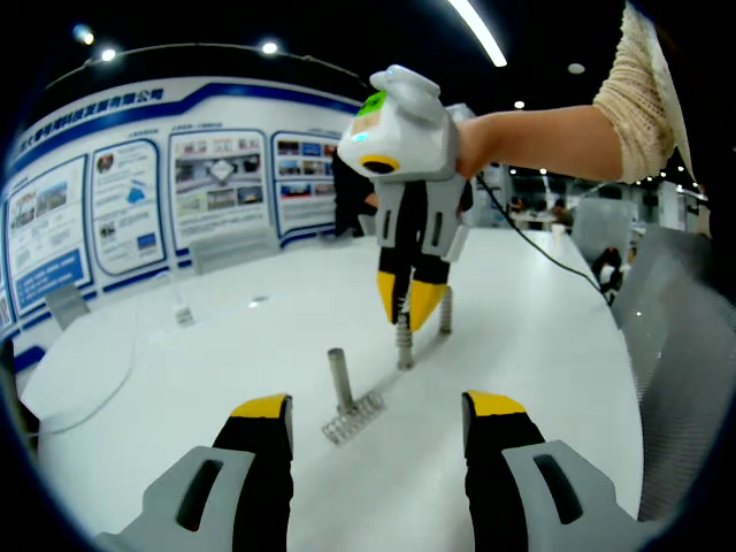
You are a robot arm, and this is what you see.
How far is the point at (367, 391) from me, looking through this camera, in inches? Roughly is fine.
8in.

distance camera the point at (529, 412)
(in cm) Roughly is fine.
14cm.

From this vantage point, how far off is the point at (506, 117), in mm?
168mm.

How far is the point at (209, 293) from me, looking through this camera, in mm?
533mm.

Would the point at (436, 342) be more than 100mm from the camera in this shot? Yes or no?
Yes.

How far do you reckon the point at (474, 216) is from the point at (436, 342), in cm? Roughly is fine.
203cm.

